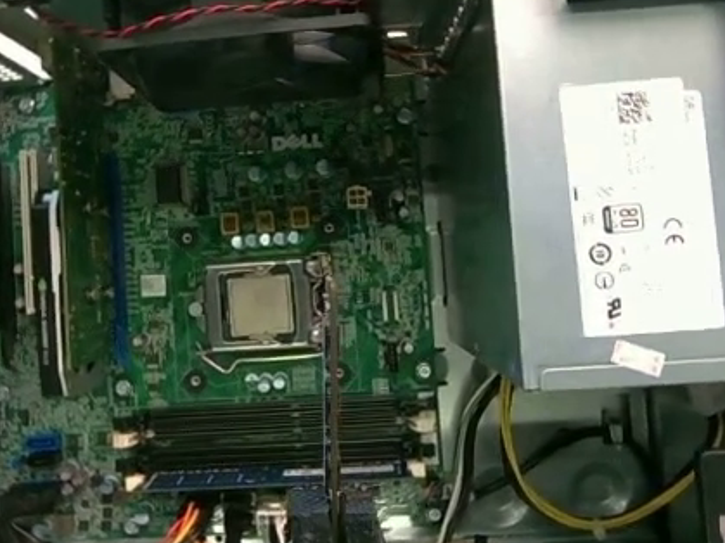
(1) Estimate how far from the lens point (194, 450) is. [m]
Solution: I'd say 0.350 meters.
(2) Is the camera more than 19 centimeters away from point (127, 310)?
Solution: Yes.
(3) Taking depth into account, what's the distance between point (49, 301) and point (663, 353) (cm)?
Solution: 23.3 centimeters
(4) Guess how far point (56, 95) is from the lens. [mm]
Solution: I'd estimate 283 millimeters.
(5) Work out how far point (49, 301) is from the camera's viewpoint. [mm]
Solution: Depth: 282 millimeters.
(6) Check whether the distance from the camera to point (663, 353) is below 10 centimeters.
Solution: No.
